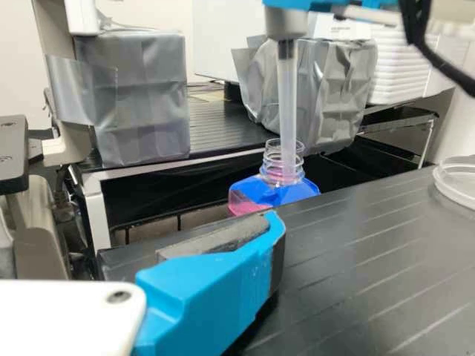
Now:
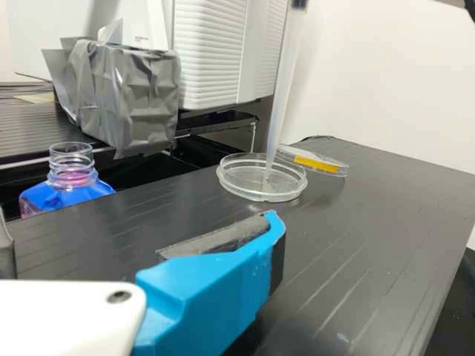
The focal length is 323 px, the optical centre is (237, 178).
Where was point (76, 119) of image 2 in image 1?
[256, 115]
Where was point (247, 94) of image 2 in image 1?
[435, 86]
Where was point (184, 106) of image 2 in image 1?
[371, 101]
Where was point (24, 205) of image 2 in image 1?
[236, 198]
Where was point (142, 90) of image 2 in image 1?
[338, 84]
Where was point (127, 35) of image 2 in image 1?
[320, 27]
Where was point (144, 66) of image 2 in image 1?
[344, 58]
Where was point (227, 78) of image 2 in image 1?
[419, 68]
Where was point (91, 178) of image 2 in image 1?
[299, 176]
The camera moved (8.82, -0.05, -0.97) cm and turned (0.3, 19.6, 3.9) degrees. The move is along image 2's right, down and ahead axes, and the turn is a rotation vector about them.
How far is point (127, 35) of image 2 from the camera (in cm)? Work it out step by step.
Same point in image 1: (320, 27)
Lens distortion: small
With the camera's turn undone = (320, 27) rotated by (-0.3, -19.6, -3.9) degrees = (198, 31)
Shift in x = 198 - 127 = 71 px
Pixels from centre = 198 - 237 = -39 px
Depth = (focal length * move right - pixels from centre * move ahead) / shift = (323 * 8.82 - (-39) * (-0.97)) / 71 = (2848.86 - 37.83) / 71 = 2811.03 / 71 = 39.6 cm
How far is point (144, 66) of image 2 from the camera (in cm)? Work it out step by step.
Same point in image 1: (344, 58)
Lens distortion: small
With the camera's turn undone = (344, 58) rotated by (-0.3, -19.6, -3.9) degrees = (222, 62)
Shift in x = 222 - 144 = 78 px
Pixels from centre = 222 - 237 = -15 px
Depth = (focal length * move right - pixels from centre * move ahead) / shift = (323 * 8.82 - (-15) * (-0.97)) / 78 = (2848.86 - 14.55) / 78 = 2834.31 / 78 = 36.3 cm
